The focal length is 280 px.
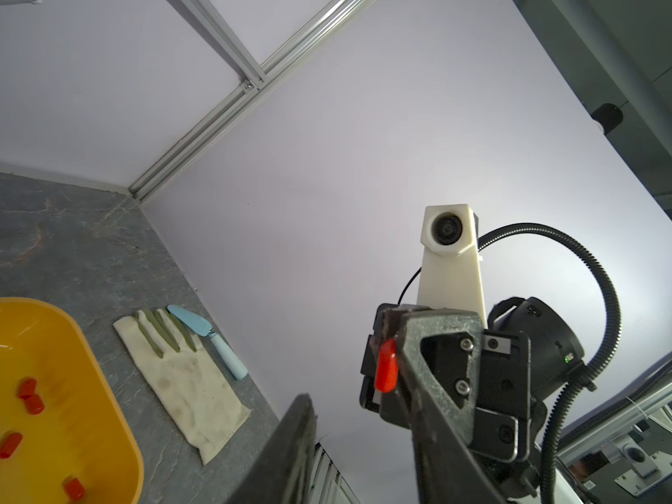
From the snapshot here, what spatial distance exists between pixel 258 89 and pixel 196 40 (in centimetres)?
15.9

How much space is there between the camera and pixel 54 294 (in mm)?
425

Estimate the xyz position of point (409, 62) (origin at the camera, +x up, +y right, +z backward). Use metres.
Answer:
(0.406, 0.169, -0.631)

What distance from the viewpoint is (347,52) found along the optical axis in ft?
2.135

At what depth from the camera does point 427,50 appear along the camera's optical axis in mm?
624

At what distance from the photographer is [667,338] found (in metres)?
0.560

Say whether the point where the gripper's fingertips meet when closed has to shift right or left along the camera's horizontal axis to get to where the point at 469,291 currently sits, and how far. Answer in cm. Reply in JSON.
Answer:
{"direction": "right", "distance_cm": 7.3}

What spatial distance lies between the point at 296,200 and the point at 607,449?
844 mm

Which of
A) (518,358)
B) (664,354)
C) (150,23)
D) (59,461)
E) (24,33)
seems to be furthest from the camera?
(664,354)

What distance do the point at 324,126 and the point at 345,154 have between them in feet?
0.263

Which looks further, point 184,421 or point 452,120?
point 452,120

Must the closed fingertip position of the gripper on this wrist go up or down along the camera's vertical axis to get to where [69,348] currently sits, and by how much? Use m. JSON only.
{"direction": "down", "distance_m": 0.053}

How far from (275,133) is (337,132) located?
14.6cm

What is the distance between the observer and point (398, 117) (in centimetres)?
63.8

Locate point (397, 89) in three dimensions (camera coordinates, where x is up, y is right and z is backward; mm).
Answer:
(350, 144, -637)

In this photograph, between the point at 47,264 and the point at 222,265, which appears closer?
the point at 47,264

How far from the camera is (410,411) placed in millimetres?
94

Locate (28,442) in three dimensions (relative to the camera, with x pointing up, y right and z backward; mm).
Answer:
(-181, -311, -316)

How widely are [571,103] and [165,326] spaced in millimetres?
926

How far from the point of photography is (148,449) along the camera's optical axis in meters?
0.402

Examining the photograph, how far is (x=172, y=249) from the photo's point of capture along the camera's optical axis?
0.719 m

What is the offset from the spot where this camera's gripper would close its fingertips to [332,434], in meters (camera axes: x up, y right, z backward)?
(-0.355, -0.013, -0.585)

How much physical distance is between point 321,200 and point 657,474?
84.4 centimetres

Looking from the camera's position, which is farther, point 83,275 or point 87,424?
point 83,275

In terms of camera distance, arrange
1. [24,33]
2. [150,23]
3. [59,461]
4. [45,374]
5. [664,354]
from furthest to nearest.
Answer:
1. [664,354]
2. [150,23]
3. [24,33]
4. [45,374]
5. [59,461]

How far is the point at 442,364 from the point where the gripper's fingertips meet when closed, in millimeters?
53

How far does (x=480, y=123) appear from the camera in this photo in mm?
611
